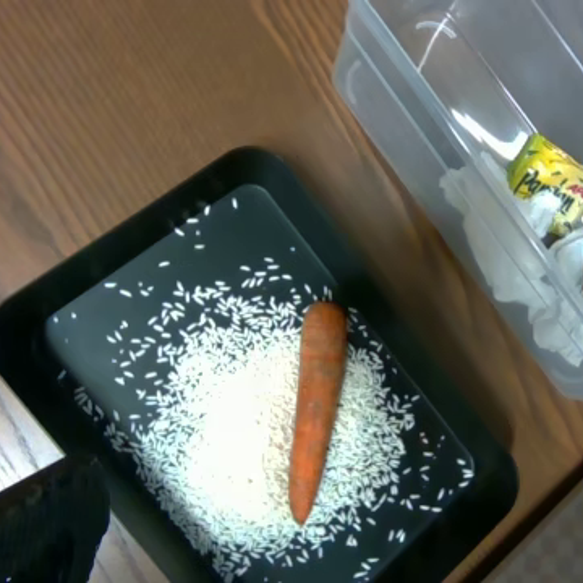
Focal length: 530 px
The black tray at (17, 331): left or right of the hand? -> I'd say left.
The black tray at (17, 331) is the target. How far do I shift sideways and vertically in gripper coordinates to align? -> You'd move 187 mm left and 75 mm down.
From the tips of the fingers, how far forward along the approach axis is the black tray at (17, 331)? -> 181 mm ahead.
